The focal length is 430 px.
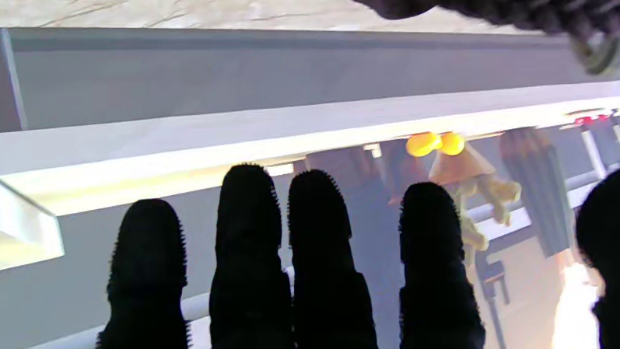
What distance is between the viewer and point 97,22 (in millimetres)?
365

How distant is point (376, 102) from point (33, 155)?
339mm

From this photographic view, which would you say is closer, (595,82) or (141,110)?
(141,110)

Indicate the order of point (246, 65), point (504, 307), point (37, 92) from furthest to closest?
1. point (504, 307)
2. point (246, 65)
3. point (37, 92)

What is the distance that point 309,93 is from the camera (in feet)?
1.52

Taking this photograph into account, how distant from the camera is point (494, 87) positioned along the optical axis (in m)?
0.62

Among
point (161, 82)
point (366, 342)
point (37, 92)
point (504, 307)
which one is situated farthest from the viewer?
point (504, 307)

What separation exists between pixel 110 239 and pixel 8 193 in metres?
0.08

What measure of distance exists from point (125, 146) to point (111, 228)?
70 millimetres

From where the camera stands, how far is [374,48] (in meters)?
0.52

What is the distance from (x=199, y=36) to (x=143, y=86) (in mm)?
79

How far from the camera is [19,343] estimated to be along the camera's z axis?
29.5 centimetres

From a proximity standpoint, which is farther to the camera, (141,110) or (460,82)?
(460,82)

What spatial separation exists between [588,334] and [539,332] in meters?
0.11

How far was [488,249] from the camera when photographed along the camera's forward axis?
1.723 ft

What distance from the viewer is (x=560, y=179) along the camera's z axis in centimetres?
64.3

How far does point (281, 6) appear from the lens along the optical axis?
1.328 ft

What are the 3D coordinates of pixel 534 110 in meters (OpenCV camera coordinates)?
(0.350, -0.099, 0.647)

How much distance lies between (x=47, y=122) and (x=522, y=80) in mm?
634

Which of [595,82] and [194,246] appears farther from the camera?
[595,82]

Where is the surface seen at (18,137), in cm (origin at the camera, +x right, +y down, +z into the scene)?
(-21.9, -2.8, 33.0)

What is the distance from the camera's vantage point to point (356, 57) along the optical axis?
1.660ft

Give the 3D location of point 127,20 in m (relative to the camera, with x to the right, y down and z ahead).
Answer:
(-0.154, -0.130, 0.372)
